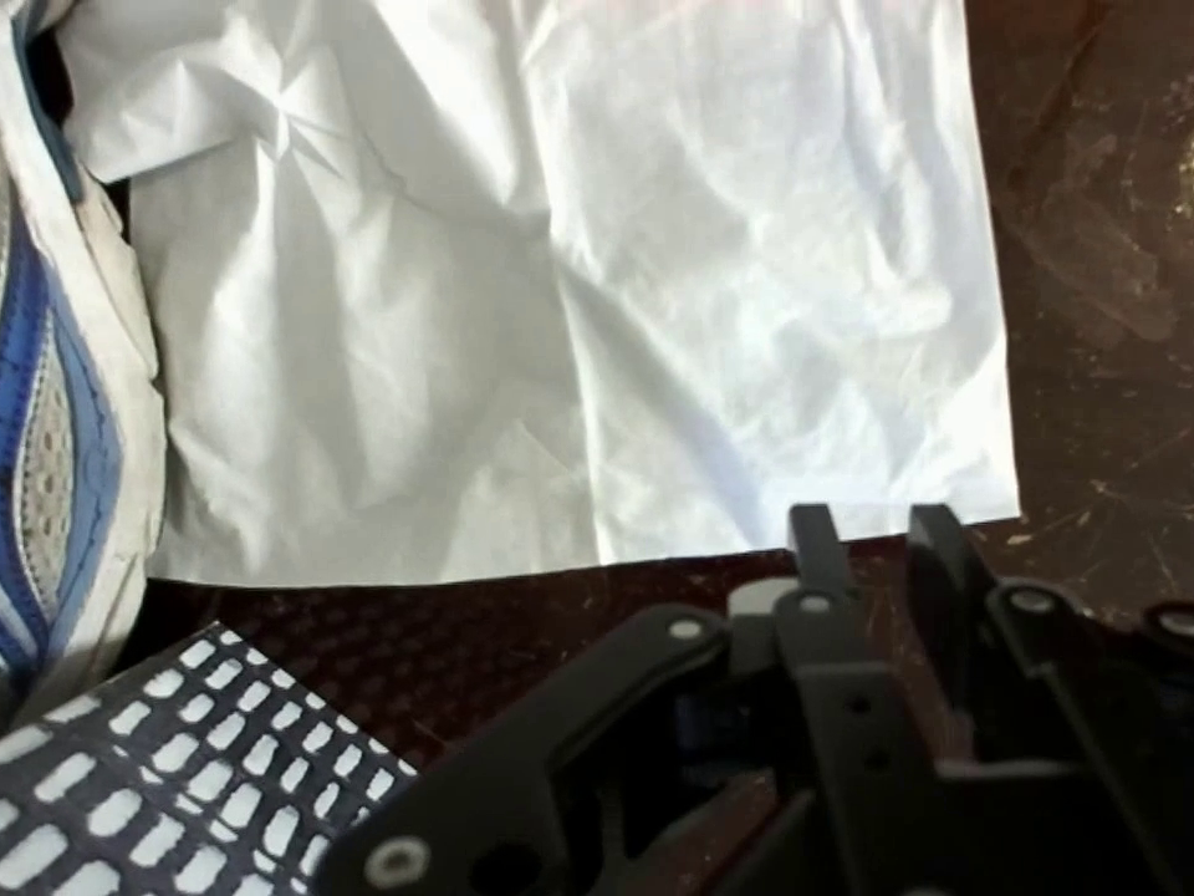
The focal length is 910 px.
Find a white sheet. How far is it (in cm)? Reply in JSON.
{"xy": [564, 240], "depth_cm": 20.0}
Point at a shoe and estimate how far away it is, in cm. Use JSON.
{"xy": [34, 362], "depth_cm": 17.4}
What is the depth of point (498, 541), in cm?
21.1
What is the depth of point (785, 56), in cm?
20.5
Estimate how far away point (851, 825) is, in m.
0.077
